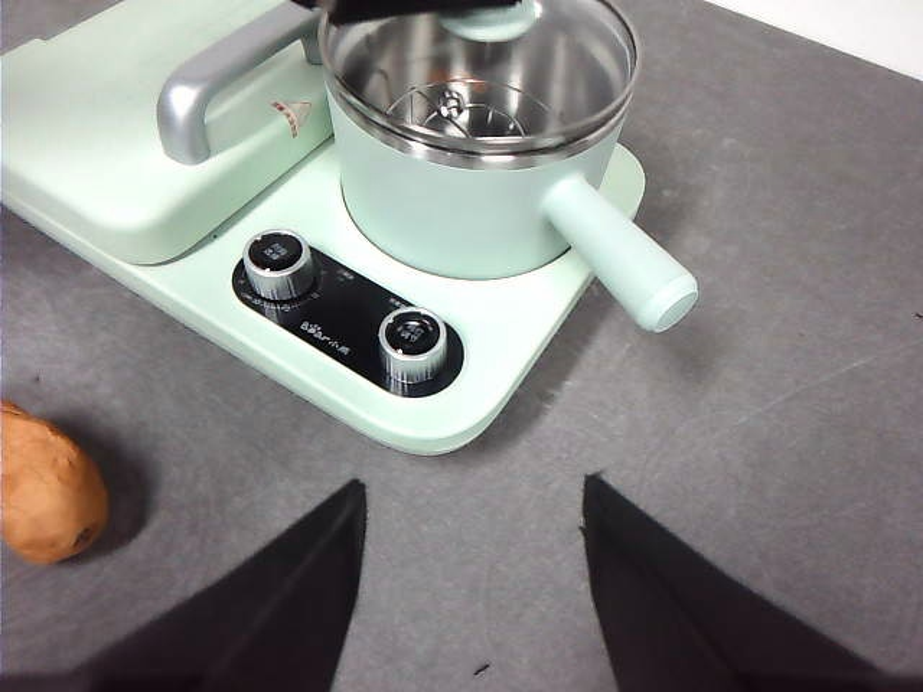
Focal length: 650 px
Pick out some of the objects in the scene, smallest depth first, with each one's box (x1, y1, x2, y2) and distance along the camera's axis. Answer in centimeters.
- orange brown round fruit: [1, 402, 108, 564], 28.9 cm
- mint green pot: [319, 0, 698, 332], 29.0 cm
- mint green electric cooker: [1, 0, 694, 454], 34.0 cm

